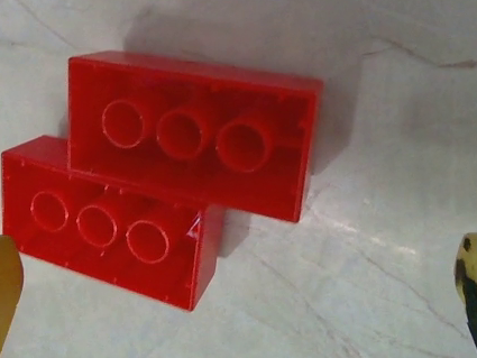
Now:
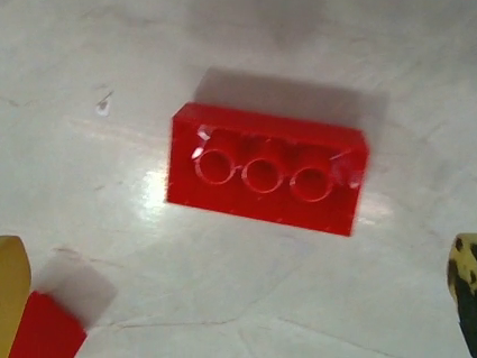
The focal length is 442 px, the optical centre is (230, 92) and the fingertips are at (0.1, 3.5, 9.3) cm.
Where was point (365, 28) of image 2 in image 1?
[234, 64]
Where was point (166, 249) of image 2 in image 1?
[39, 293]
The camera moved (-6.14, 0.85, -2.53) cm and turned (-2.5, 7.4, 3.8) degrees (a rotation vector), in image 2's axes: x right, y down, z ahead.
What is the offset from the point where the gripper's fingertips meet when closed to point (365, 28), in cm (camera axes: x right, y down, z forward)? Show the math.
Same point in image 1: (234, 64)
Lens distortion: small
Without the rotation = (234, 64) rotated by (2.5, -7.4, -3.8) degrees = (174, 46)
Disparity in x = 174 - 365 = -191 px
Pixels from centre = 174 - 230 = -56 px
Depth = (focal length * move right - pixels from centre * move ahead) / disparity = (442 * (-6.14) - (-56) * (-2.53)) / (-191) = (-2713.88 - 141.68) / (-191) = -2855.56 / (-191) = 15.0 cm
Right of the camera = (x - centre x) * depth / focal length = (365 - 230) * 15.0 / 442 = 4.6 cm
Down from the camera = (y - centre y) * depth / focal length = (28 - 92) * 15.0 / 442 = -2.2 cm
From the fingertips = (right, down, depth) - fingertips = (4.6, -2.2, 15.0) - (0.1, 3.5, 9.3) = (4.5, -5.7, 5.7) cm
Between the fingers? no
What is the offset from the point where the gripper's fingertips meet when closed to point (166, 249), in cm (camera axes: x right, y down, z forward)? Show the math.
Same point in image 1: (39, 293)
Lens distortion: small
Without the rotation = (39, 293) rotated by (2.5, -7.4, -3.8) degrees = (-14, 297)
Disparity in x = -14 - 166 = -180 px
Pixels from centre = -14 - 230 = -244 px
Depth = (focal length * move right - pixels from centre * move ahead) / disparity = (442 * (-6.14) - (-244) * (-2.53)) / (-180) = (-2713.88 - 617.32) / (-180) = -3331.2 / (-180) = 18.5 cm
Right of the camera = (x - centre x) * depth / focal length = (166 - 230) * 18.5 / 442 = -2.7 cm
Down from the camera = (y - centre y) * depth / focal length = (249 - 92) * 18.5 / 442 = 6.6 cm
From the fingertips = (right, down, depth) - fingertips = (-2.7, 6.6, 18.5) - (0.1, 3.5, 9.3) = (-2.8, 3.1, 9.2) cm
Between the fingers? no
